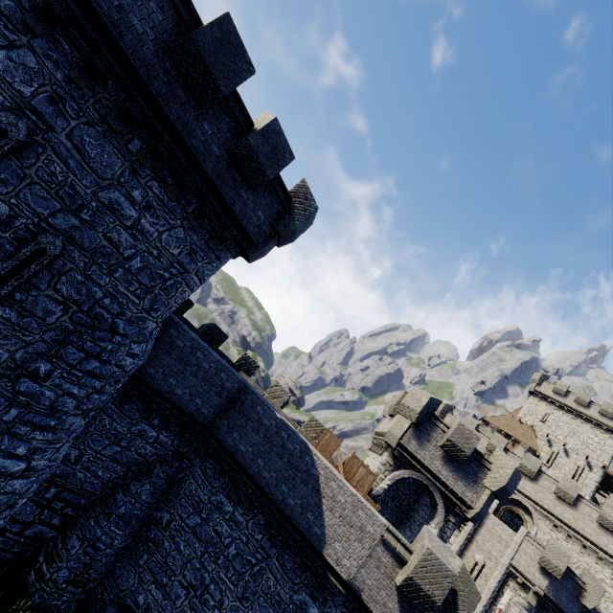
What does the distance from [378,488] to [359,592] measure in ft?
17.9

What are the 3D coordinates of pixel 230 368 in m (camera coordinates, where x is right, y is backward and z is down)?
(-3.50, -14.07, 2.84)

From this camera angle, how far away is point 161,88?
7.66m

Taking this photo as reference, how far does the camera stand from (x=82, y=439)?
1209 centimetres

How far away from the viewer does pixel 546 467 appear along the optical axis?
38.7m

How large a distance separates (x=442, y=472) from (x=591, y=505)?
21.3 meters

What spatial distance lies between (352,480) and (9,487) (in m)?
14.0

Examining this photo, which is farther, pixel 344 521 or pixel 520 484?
pixel 520 484

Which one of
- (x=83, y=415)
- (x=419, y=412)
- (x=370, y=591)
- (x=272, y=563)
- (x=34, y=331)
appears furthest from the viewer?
(x=419, y=412)

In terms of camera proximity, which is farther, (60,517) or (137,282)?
(60,517)

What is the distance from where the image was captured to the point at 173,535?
13031mm

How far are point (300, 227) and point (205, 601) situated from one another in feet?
49.7

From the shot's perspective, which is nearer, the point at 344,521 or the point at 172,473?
the point at 344,521

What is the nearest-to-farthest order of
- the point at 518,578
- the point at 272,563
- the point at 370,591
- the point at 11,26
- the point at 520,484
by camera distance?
the point at 11,26, the point at 370,591, the point at 272,563, the point at 518,578, the point at 520,484

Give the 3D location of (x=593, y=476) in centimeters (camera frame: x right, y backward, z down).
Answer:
(3413, -3647, 2023)

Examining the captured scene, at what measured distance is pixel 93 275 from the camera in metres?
8.61

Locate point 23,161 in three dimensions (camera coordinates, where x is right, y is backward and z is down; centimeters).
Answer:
(-645, -698, -330)

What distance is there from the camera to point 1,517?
8711 millimetres

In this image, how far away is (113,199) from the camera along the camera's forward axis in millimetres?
8273

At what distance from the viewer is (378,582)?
11.8 m

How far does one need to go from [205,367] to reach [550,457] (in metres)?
46.8

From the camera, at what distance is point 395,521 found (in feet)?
64.6

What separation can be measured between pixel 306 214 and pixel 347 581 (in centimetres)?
1408
